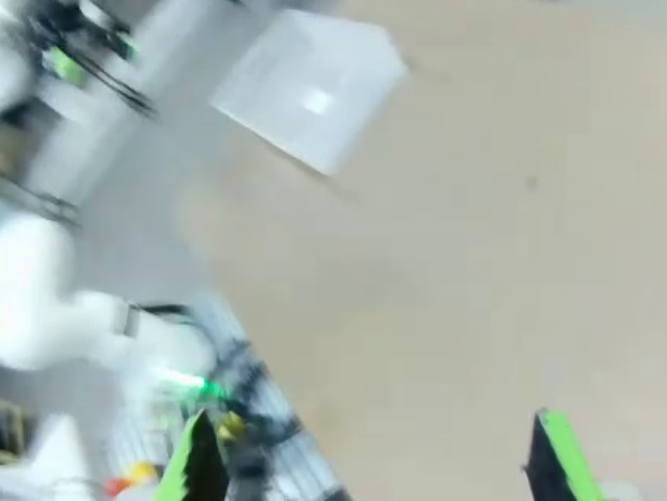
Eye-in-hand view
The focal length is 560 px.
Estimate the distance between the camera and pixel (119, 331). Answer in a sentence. In this image, the depth of pixel (119, 331) is roughly 32.6 in.
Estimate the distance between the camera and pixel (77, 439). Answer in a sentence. In this image, the depth of pixel (77, 439) is roughly 42.5 in.
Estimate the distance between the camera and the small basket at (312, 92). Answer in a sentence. In this image, the depth of the small basket at (312, 92) is roughly 35.3 in.
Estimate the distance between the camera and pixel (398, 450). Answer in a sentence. In this image, the depth of pixel (398, 450) is roughly 20.2 in.
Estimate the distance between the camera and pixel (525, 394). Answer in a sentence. In this image, the depth of pixel (525, 394) is roughly 18.1 in.
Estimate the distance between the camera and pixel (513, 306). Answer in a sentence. In this image, the depth of pixel (513, 306) is roughly 19.9 in.
